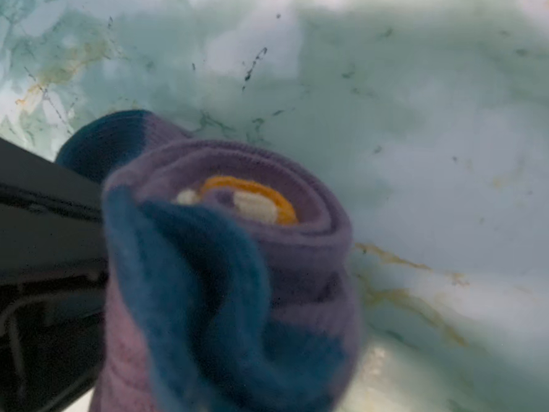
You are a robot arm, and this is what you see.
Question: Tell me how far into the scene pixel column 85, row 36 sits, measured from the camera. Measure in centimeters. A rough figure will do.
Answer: About 17 cm.

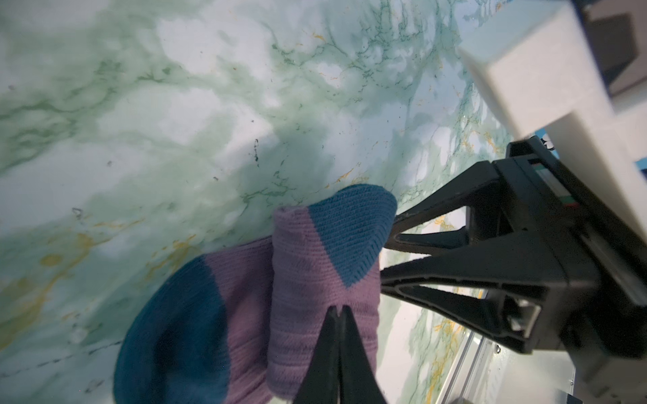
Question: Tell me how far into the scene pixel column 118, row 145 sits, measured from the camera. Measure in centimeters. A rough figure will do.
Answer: About 10 cm.

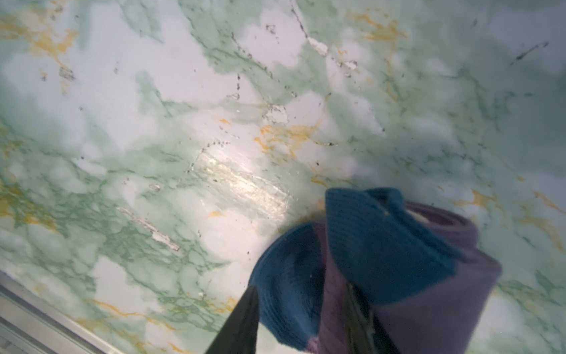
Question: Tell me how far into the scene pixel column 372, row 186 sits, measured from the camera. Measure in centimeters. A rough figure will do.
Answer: About 11 cm.

